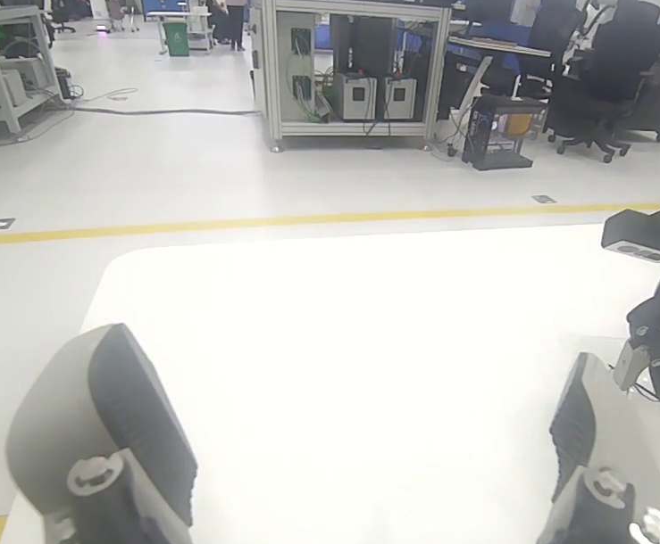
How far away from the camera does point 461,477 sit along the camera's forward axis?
0.307m

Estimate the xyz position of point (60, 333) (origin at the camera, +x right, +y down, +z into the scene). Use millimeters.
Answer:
(-918, 208, 1491)

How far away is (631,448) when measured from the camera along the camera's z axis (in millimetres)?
80

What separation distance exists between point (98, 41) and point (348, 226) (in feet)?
20.122

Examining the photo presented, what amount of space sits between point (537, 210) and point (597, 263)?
2179 millimetres

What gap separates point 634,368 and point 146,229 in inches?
86.77

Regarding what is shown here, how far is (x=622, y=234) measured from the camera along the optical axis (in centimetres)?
38.2

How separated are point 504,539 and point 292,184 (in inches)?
105.92

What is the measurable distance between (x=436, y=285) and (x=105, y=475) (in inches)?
20.16

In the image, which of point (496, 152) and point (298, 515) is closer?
point (298, 515)

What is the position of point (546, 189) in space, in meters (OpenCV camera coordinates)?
(1.489, -0.576, 2.925)

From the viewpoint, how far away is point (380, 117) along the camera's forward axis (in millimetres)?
3603

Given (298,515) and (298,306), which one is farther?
(298,306)

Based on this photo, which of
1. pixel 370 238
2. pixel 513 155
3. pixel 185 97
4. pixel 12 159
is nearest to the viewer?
pixel 370 238

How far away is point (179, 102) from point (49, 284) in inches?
128.80

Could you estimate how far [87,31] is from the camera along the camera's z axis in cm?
663.3

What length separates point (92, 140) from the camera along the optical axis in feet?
11.217

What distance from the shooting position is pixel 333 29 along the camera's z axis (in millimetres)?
3538

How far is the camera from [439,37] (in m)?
3.382

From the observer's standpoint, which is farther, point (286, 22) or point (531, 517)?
point (286, 22)

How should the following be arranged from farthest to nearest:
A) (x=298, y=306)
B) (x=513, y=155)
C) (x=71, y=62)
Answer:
(x=71, y=62), (x=513, y=155), (x=298, y=306)

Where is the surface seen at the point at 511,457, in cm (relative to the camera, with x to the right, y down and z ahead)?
(15.0, 15.2, 32.3)

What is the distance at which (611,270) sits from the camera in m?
0.602
